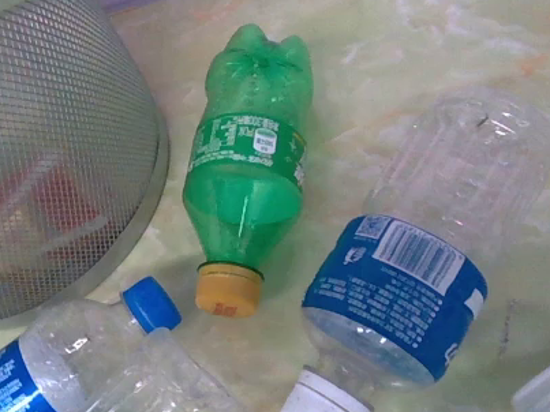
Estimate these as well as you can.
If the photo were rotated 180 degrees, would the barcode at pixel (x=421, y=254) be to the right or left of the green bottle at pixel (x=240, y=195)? Left.
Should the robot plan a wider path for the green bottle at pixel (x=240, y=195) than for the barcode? Yes.
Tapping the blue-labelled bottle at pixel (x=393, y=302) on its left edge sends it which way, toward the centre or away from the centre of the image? Away from the centre.
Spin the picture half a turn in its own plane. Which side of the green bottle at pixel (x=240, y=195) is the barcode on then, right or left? Left.
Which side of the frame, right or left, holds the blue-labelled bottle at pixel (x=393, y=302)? Right.
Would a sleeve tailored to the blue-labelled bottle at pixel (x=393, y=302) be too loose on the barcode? Yes.
